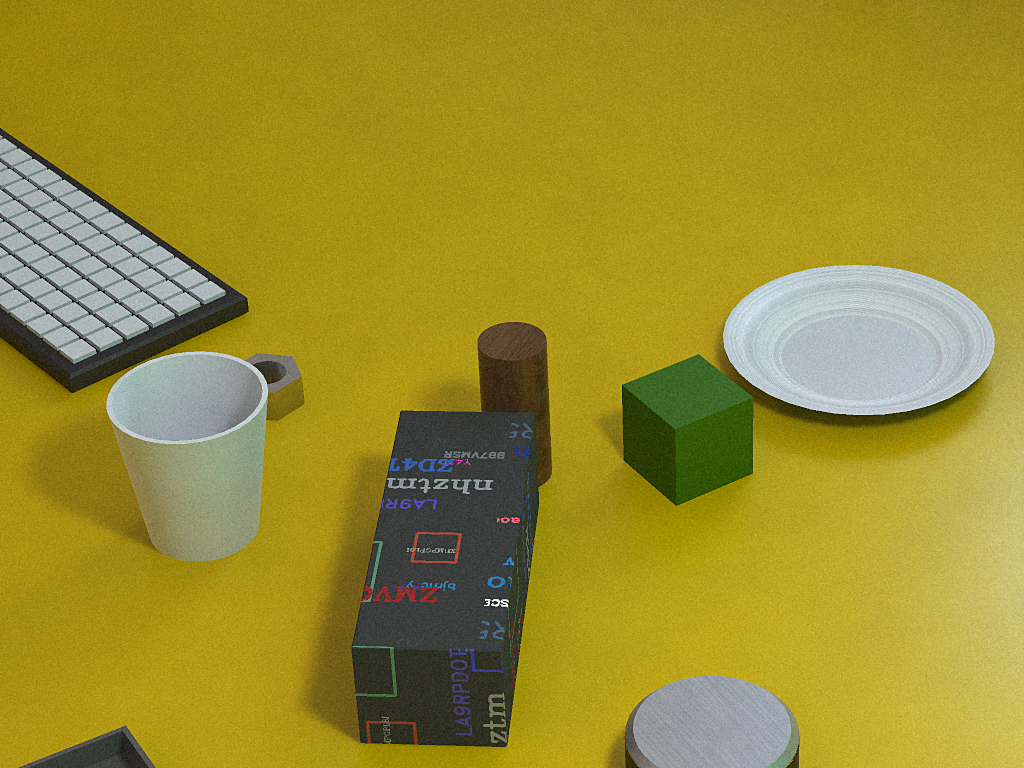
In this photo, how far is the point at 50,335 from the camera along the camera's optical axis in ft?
5.664

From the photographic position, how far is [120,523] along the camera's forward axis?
5.235ft

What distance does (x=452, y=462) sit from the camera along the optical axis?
59.90 inches

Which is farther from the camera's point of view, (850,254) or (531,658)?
(850,254)

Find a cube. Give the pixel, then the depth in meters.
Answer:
(687,429), 1.562 meters

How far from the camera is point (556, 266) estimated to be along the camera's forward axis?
179.8 cm

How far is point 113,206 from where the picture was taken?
1855 mm

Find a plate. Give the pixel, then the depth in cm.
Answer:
(858, 340), 170.8 cm

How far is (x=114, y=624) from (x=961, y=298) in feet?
1.812

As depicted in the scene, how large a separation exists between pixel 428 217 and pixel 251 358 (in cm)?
21.4

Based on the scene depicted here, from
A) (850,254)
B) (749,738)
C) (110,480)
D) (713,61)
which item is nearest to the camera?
(749,738)

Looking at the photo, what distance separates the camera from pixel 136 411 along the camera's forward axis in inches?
61.68

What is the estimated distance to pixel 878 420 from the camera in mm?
1646

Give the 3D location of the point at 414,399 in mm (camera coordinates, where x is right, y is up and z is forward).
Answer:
(-58, -9, 1684)

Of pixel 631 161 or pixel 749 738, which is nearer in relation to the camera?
pixel 749 738

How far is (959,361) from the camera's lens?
5.483ft

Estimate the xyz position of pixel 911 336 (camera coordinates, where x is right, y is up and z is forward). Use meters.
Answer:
(0.241, 0.029, 1.709)

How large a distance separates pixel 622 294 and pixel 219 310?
25.0 cm

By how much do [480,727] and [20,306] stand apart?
1.626 ft
